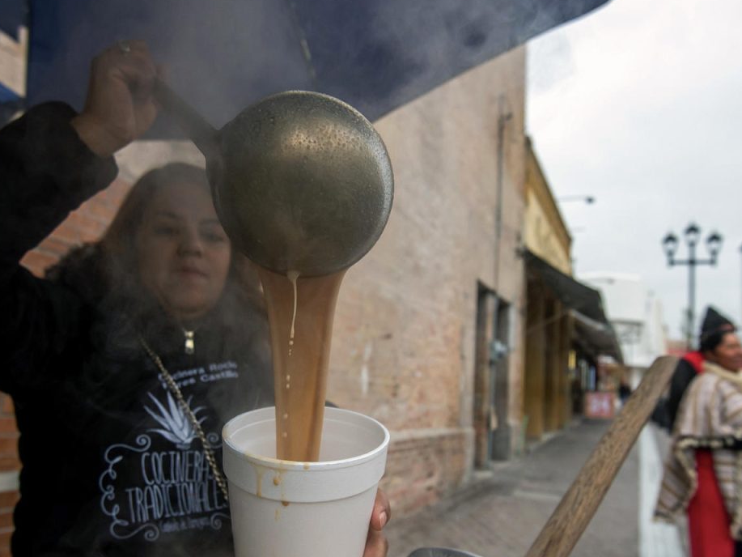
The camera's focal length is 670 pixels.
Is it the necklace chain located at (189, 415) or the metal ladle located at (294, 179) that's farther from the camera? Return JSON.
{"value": "necklace chain"}

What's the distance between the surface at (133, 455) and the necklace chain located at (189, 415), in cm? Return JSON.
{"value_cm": 7.2}

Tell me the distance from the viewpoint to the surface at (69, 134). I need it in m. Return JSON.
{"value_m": 0.573}

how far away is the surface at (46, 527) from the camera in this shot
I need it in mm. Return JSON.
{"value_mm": 668}

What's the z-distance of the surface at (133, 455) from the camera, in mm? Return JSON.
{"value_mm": 702}

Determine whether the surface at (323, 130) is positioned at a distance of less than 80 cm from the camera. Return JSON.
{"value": true}

